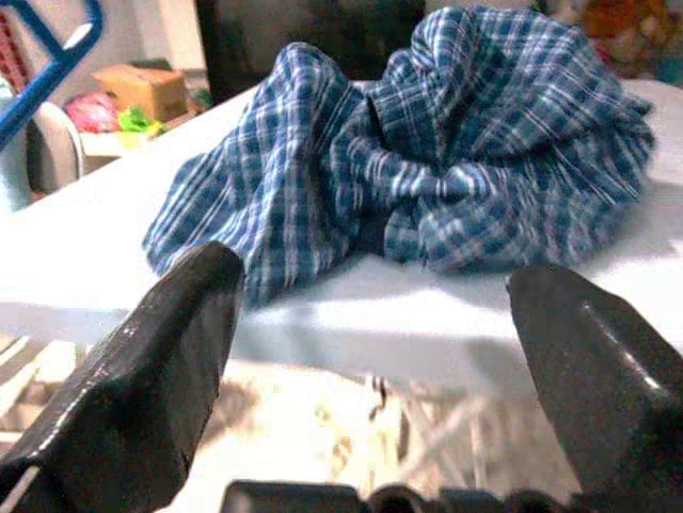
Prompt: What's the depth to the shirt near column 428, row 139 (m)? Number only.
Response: 0.244

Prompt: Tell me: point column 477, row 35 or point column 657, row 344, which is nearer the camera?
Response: point column 657, row 344

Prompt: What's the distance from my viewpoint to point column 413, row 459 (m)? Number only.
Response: 0.923

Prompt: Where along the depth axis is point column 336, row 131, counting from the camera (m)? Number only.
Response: 0.245

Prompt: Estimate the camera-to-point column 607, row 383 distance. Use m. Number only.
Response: 0.068

